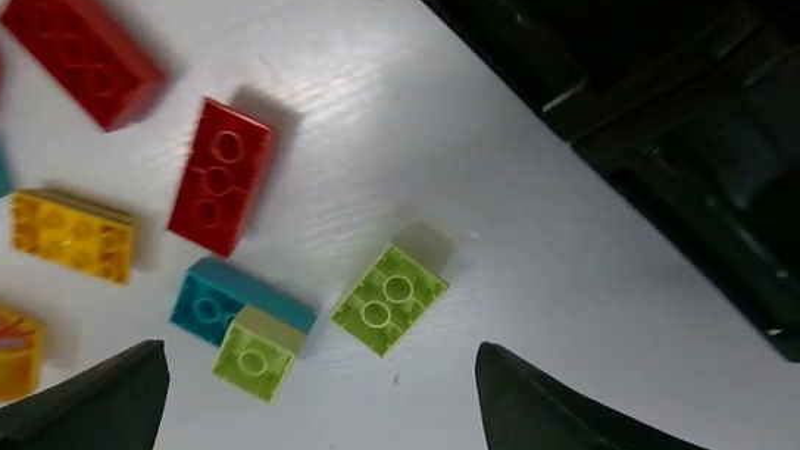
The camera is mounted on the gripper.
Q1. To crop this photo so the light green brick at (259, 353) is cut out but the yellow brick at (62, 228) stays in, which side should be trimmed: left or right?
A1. right

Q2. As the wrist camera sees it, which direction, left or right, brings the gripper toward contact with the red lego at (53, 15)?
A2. left

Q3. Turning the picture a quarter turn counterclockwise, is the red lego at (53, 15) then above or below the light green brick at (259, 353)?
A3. below

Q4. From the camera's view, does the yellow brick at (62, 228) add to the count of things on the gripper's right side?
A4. no

